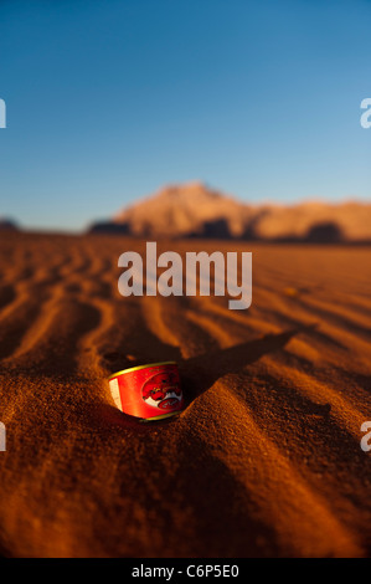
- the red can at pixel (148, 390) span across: 2.7 inches
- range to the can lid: 13.9 inches
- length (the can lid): 2.4 inches
